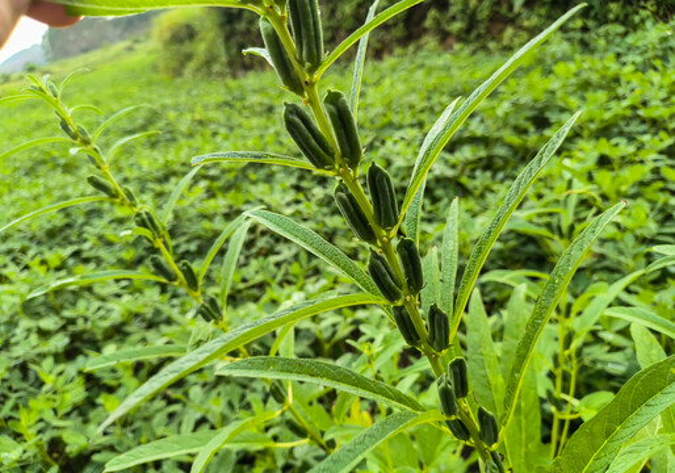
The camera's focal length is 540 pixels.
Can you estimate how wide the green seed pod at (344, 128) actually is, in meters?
0.008 m.
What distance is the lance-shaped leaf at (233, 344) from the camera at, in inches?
6.6 in.
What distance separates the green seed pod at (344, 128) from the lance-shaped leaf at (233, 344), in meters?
0.083 m.
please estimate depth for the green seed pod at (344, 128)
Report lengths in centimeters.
19.2 cm.
